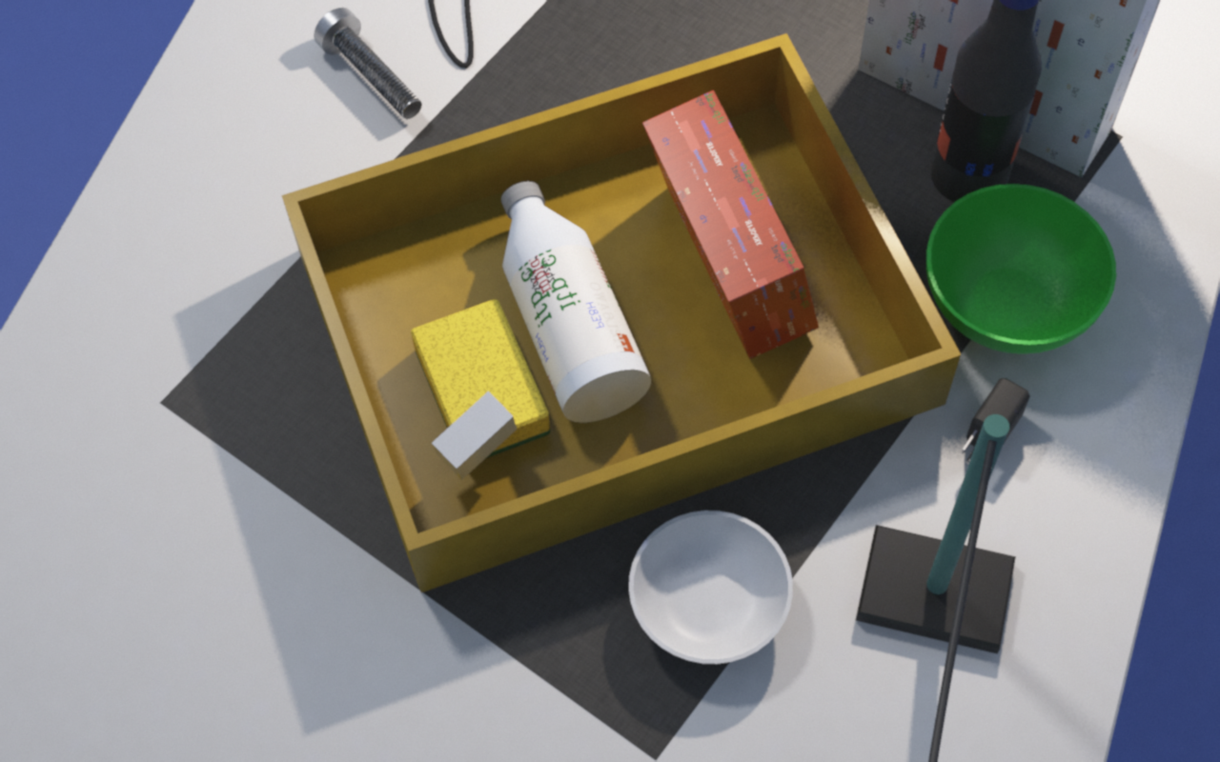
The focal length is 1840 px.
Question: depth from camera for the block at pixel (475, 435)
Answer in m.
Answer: roughly 1.25 m

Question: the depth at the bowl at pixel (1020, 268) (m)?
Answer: roughly 1.38 m

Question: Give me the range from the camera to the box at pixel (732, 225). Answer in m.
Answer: roughly 1.28 m

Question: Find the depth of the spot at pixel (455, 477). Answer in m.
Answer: roughly 1.31 m

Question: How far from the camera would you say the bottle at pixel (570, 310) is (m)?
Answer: roughly 1.29 m

